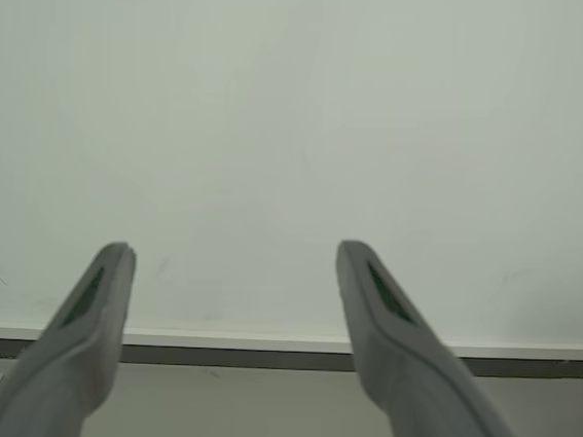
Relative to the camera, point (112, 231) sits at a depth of 0.729m.
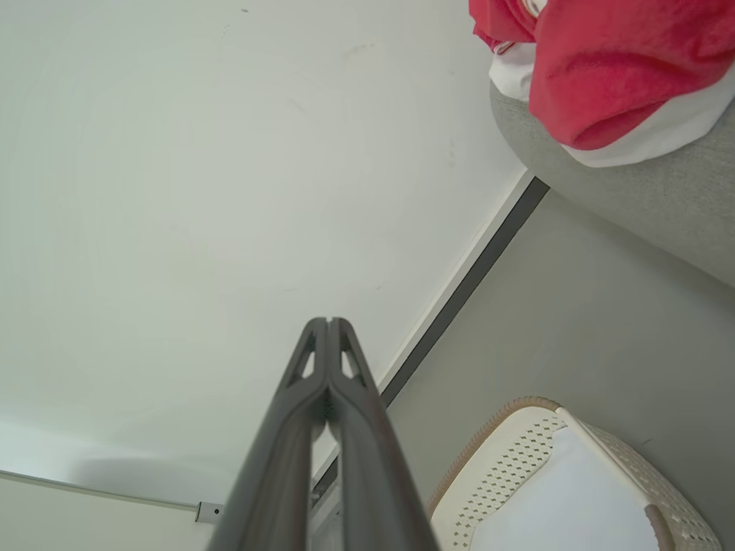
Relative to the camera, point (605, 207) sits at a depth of 0.327m.
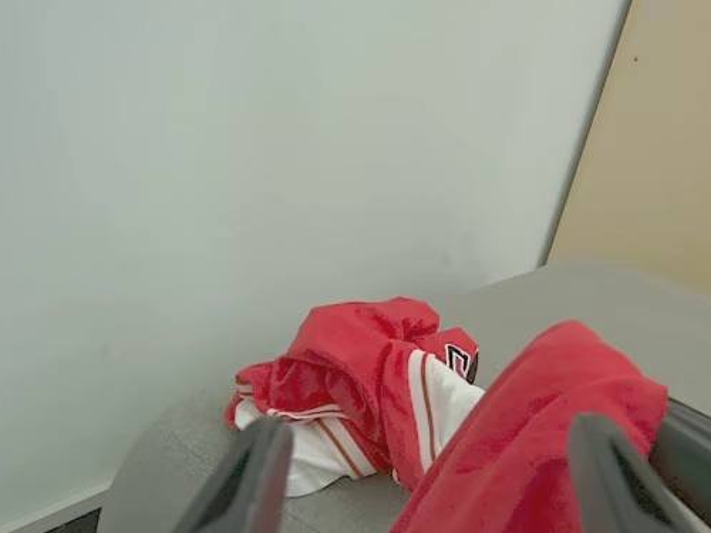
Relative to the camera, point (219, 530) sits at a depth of 0.080m.
